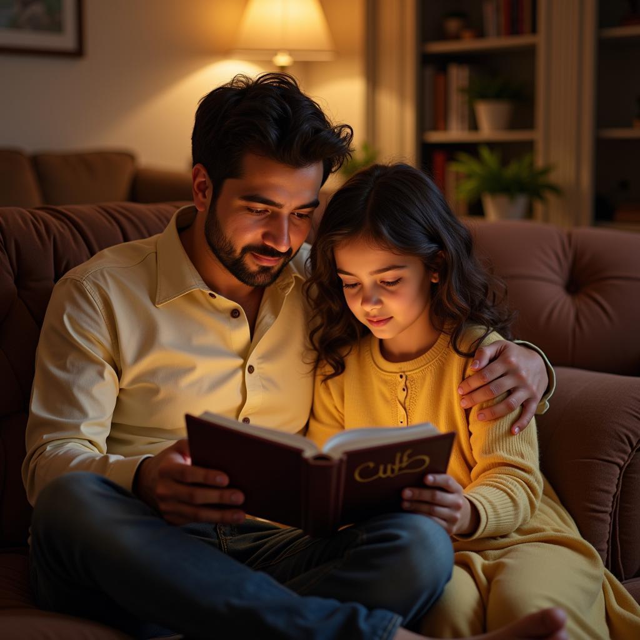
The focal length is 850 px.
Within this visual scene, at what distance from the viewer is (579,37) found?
3.35 meters

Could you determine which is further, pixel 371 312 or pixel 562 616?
pixel 371 312

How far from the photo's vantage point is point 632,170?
3.71 metres

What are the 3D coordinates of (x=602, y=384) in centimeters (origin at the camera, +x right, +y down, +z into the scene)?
(54, 12, 165)

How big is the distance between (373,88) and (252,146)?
2605mm

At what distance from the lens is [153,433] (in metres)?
1.56

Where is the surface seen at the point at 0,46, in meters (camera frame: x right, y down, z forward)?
(-1.23, -1.05, 3.29)

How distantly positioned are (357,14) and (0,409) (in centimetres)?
303

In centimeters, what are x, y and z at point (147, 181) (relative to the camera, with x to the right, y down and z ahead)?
(-66, -53, 326)

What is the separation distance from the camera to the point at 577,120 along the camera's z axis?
343 cm

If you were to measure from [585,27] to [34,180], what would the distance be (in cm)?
217

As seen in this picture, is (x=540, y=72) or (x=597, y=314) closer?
(x=597, y=314)

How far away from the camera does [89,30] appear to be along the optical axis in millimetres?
3549

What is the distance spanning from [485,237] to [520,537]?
775 millimetres

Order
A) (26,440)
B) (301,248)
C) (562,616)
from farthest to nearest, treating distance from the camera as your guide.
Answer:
(301,248) → (26,440) → (562,616)

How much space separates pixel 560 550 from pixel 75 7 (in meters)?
2.98

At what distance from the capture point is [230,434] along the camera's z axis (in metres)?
1.16

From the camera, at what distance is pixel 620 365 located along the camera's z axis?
1.86 metres

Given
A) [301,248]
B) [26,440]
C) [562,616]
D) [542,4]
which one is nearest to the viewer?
[562,616]

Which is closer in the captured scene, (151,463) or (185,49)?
(151,463)

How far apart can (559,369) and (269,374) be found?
1.99ft

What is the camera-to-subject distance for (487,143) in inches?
160

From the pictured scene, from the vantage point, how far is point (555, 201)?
3525mm
